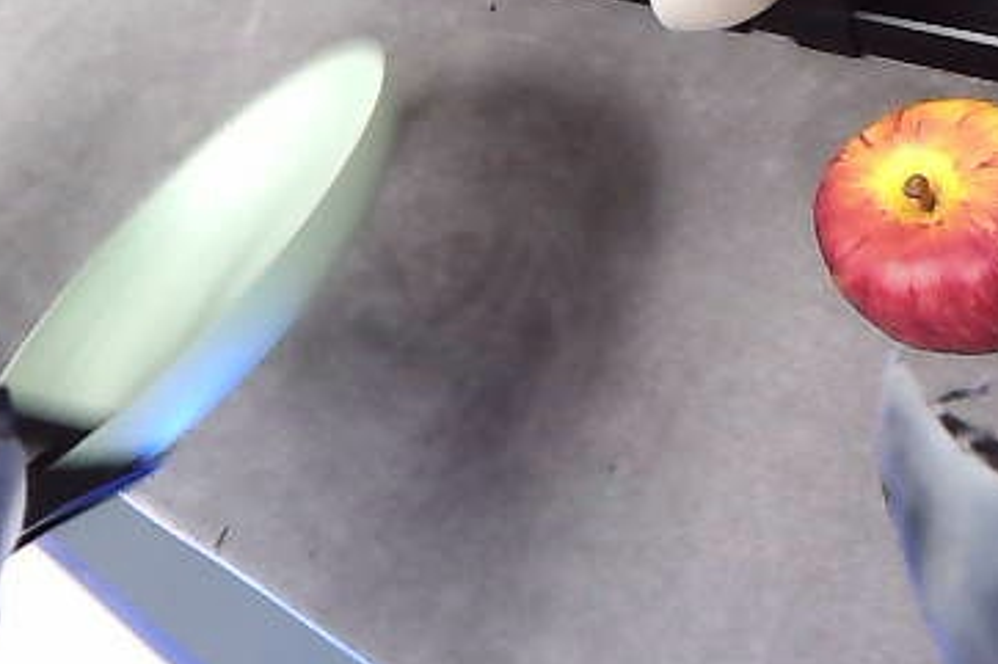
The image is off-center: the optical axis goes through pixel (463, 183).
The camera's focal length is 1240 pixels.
- How far and in which direction is the apple from the gripper's fingertips? Give it as x, y, z in mm using camera axes x right, y down, z forward.
= (133, -15, 206)
